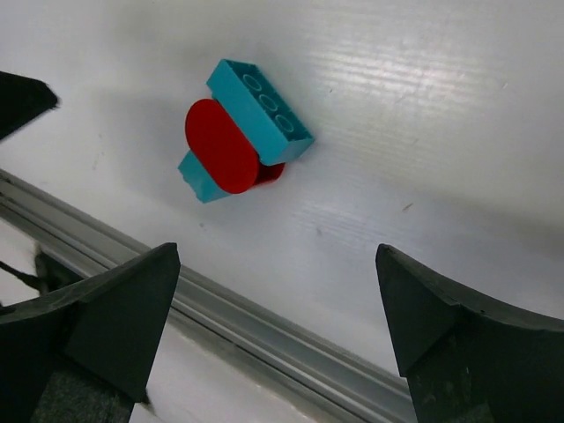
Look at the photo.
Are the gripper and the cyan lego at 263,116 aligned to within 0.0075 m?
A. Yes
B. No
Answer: B
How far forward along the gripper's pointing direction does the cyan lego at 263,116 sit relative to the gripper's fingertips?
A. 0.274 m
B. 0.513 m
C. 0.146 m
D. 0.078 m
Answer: D
